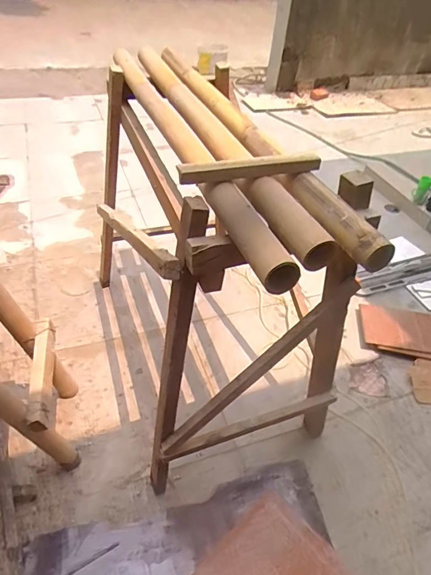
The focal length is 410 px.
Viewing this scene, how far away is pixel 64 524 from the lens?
1.177 metres

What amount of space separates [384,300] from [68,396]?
147.4 cm

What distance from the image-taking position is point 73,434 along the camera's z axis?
1.363m

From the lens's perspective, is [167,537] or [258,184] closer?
[258,184]

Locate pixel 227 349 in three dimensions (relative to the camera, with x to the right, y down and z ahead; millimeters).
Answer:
(49, 259, 1724)

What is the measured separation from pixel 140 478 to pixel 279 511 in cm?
43.6

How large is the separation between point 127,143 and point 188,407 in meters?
1.776

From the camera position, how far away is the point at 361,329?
5.863 ft

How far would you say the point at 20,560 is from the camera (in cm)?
110.1

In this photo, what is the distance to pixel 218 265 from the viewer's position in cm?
78.5

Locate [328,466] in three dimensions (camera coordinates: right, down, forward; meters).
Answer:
(0.377, 0.593, 1.373)

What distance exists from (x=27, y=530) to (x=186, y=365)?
0.700 metres

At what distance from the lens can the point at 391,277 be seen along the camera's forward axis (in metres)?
2.101

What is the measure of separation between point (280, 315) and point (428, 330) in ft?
2.148

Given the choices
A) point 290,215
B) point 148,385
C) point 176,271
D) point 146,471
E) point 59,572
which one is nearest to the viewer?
point 290,215

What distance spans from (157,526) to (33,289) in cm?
114.8

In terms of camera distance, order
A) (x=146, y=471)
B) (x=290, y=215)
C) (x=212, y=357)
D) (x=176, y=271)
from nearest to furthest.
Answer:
(x=290, y=215) < (x=176, y=271) < (x=146, y=471) < (x=212, y=357)

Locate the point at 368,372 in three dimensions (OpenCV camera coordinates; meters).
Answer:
(0.614, 0.338, 1.651)

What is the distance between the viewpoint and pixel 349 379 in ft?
5.312

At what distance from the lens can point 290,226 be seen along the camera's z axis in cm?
71.3

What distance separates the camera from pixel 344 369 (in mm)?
1651

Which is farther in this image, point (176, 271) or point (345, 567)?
point (345, 567)

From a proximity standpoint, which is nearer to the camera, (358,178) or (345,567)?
(358,178)
